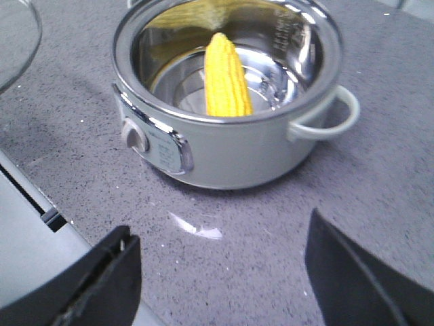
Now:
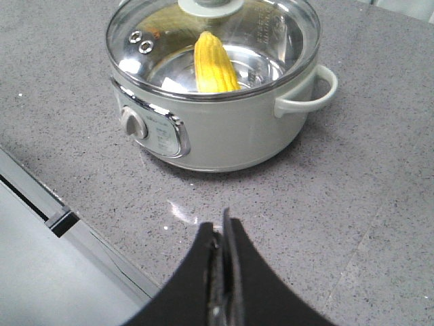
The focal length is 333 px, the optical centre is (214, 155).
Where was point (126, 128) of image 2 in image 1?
[127, 140]
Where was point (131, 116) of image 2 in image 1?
[132, 129]
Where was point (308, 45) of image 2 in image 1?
[330, 65]
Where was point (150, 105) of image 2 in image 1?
[152, 120]
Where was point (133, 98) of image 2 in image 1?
[135, 109]
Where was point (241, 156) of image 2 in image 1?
[247, 177]
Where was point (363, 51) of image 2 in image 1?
[383, 61]
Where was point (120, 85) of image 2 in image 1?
[121, 92]
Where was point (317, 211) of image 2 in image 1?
hidden
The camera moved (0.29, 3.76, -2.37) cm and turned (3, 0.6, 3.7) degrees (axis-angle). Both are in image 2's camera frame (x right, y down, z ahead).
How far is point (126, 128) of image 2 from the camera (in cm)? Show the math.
Same point in image 1: (127, 140)
Lens distortion: small
Without the rotation = (127, 140) rotated by (-3, -0.6, -3.7) degrees = (123, 163)
Disparity in y = 163 - 128 = 35 px
Pixels from centre = 163 - 155 = 8 px
Depth = (focal length * move down - pixels from centre * move ahead) / disparity = (333 * 3.76 - 8 * (-2.37)) / 35 = (1252.08 - (-18.96)) / 35 = 1271.04 / 35 = 36.3 cm
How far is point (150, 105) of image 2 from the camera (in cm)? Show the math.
Same point in image 1: (152, 120)
Lens distortion: small
Without the rotation = (152, 120) rotated by (-3, -0.6, -3.7) degrees = (147, 142)
Disparity in y = 142 - 105 = 37 px
Pixels from centre = 142 - 155 = -13 px
Depth = (focal length * move down - pixels from centre * move ahead) / disparity = (333 * 3.76 - (-13) * (-2.37)) / 37 = (1252.08 - 30.81) / 37 = 1221.27 / 37 = 33.0 cm
